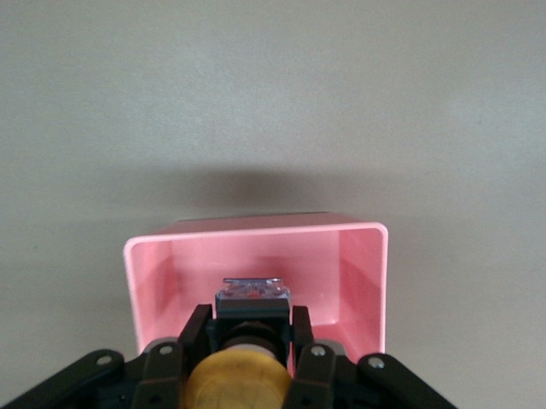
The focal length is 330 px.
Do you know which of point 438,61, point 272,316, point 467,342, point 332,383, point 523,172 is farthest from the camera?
point 467,342

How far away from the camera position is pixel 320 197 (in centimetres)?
25.2

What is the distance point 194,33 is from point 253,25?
4.1 centimetres

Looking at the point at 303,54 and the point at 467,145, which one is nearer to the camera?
the point at 303,54

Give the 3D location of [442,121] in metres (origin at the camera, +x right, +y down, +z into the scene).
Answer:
(0.129, -0.065, 0.252)

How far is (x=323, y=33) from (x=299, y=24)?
0.02 m

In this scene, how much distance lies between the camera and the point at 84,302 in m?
0.25

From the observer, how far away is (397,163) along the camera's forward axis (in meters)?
0.25

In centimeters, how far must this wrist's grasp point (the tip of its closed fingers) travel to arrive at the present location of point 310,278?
10.4

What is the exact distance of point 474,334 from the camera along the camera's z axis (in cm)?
28.6

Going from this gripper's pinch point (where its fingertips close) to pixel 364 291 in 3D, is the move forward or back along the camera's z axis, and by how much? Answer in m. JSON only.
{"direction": "forward", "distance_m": 0.055}

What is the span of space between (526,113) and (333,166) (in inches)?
6.33

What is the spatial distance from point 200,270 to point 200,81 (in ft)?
0.45

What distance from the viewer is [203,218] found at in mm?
245

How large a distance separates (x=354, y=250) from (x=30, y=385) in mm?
267

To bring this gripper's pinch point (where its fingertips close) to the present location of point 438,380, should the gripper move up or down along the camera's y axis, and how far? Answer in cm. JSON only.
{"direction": "down", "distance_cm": 9.5}

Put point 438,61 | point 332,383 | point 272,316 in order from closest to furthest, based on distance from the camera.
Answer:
point 332,383
point 272,316
point 438,61

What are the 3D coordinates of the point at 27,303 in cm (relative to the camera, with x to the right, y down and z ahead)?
(-18.3, 7.3, 24.2)

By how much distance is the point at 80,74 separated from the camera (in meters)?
0.22

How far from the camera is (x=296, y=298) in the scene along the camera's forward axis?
0.859ft

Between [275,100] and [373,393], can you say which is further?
[275,100]

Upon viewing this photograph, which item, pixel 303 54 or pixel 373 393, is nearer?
pixel 373 393

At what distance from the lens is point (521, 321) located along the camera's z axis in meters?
0.29

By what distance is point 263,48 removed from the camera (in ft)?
0.76

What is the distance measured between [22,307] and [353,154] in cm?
27.1

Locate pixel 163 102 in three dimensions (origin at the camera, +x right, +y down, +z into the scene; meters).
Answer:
(-0.078, -0.072, 0.230)

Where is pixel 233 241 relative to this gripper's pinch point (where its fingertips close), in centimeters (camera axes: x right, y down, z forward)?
(-2.0, -3.3, 8.4)
